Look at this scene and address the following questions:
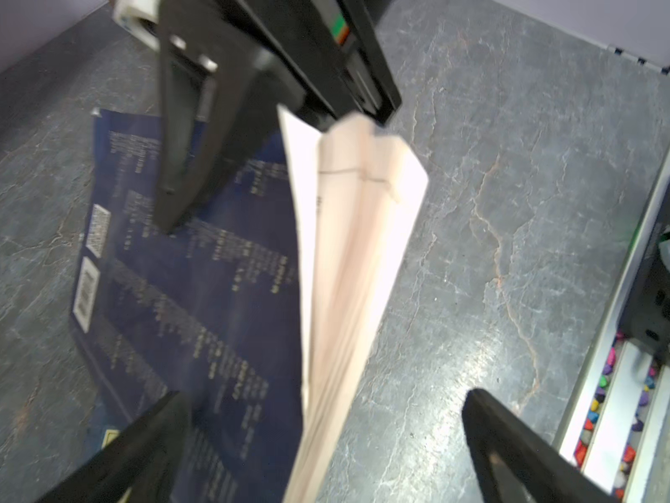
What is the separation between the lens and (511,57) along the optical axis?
36.8cm

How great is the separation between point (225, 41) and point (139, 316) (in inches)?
4.35

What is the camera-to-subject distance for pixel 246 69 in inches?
2.87

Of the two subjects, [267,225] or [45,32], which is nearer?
[267,225]

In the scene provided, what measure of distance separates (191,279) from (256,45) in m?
0.077

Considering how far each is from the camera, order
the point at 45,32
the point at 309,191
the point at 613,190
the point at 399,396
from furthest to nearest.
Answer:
the point at 45,32 → the point at 613,190 → the point at 399,396 → the point at 309,191

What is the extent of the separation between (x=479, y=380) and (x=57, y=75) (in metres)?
0.576

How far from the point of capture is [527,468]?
0.230ft

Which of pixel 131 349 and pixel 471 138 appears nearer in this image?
pixel 131 349

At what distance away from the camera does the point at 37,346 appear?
235 millimetres

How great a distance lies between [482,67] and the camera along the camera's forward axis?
0.361 metres

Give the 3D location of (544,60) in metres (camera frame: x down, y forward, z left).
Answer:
(-0.226, 0.368, -0.262)

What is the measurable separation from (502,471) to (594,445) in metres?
0.224

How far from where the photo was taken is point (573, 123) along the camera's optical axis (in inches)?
13.11

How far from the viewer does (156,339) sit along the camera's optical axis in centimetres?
11.5

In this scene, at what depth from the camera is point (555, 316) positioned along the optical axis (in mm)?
259

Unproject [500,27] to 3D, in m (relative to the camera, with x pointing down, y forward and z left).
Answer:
(-0.281, 0.387, -0.220)

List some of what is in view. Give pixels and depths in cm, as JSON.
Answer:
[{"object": "navy book", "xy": [182, 305], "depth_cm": 10.8}]
